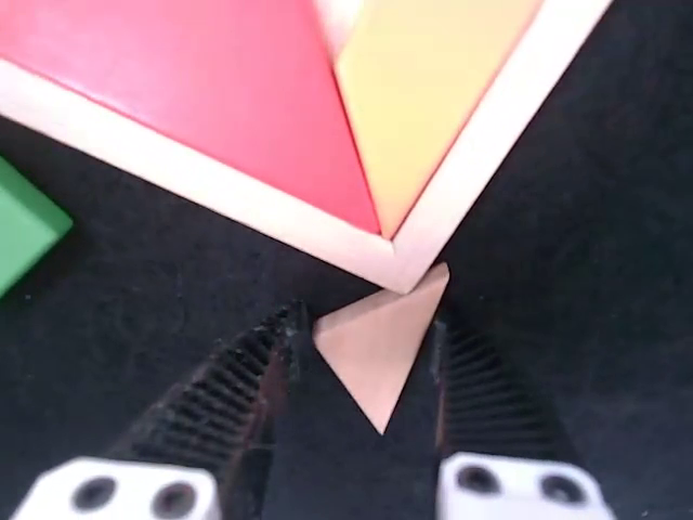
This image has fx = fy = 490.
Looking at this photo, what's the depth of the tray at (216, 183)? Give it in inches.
approx. 3.8 inches

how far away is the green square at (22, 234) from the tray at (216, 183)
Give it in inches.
approx. 1.7 inches

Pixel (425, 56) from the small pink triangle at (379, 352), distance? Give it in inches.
approx. 2.6 inches

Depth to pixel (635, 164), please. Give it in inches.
approx. 3.8 inches

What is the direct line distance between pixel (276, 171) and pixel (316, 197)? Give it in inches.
approx. 0.4 inches

